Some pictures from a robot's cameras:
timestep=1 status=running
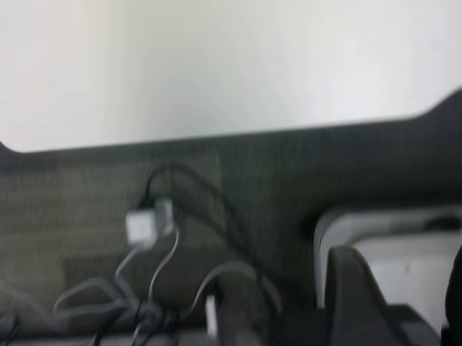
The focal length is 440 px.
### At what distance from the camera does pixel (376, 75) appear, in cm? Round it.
41

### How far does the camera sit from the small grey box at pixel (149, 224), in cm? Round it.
128

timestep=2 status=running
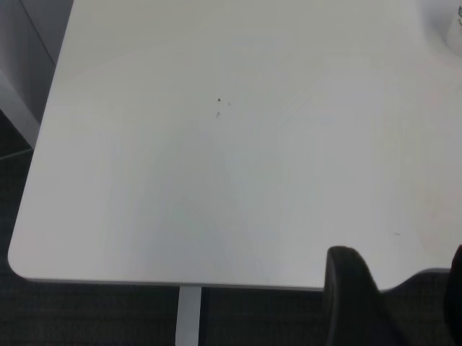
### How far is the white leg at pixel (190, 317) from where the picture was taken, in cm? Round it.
121

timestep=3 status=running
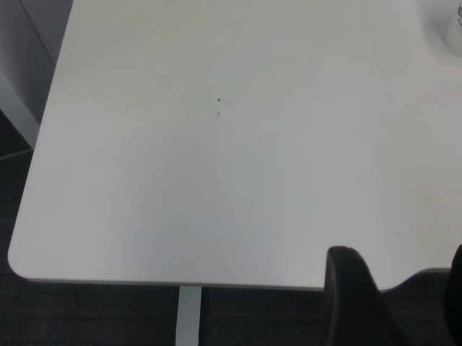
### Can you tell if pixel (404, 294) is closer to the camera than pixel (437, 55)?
no

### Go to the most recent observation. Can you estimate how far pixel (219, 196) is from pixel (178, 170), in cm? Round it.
6

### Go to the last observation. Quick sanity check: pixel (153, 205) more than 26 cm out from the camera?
yes

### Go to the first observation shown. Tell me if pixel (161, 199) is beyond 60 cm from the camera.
yes

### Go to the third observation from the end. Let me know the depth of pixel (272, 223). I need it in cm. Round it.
136

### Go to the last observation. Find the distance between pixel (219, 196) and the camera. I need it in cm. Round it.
51

